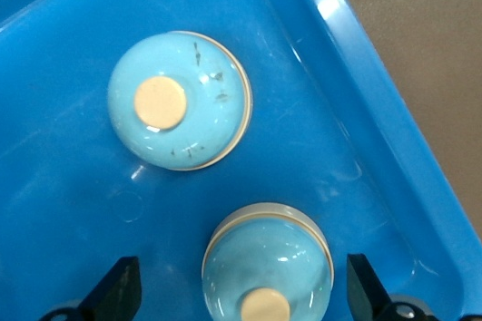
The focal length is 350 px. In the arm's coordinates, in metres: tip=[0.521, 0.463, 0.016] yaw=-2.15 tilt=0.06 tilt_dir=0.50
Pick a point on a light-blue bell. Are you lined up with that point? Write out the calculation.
Light-blue bell: at (266, 282)
Going straight down, the gripper lands at: (243, 261)
Gap right in the image ≈ 0.012 m
Gap up in the image ≈ 0.002 m
Image right, in the arm's axes = (cos(yaw), sin(yaw)) = (cos(-2.15), sin(-2.15)) = (-0.547, -0.837)
Image up, in the arm's axes = (-sin(yaw), cos(yaw)) = (0.837, -0.547)
Move = gap right × image right + gap up × image up = 0.012 × (-0.547, -0.837) + 0.002 × (0.837, -0.547) = (-0.005, -0.011) m
Goal = tip + move = (0.521, 0.463) + (-0.005, -0.011) = (0.516, 0.452) m
Length of the move = √((-0.005)² + (-0.011)²) = 0.012 m
Lined up (within 0.02 m)? 0.012 < 0.02, so yes
